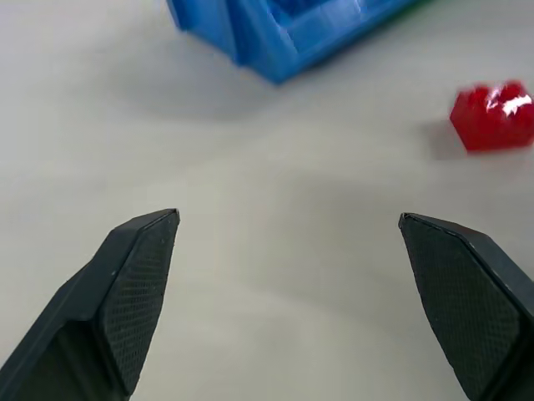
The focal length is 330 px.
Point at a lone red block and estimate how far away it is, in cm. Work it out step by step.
Location: (493, 116)
Endpoints: (489, 86), (495, 151)
Span in the image = sqrt((495 - 489)^2 + (151 - 86)^2) = 65 px
Real span ≈ 3.5 cm
Depth = focal length * real span / span in the image = 330 * 3.5 / 65 = 17.8 cm
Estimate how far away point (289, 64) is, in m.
0.206
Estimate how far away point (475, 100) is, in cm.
17.2
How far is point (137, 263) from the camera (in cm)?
6.9
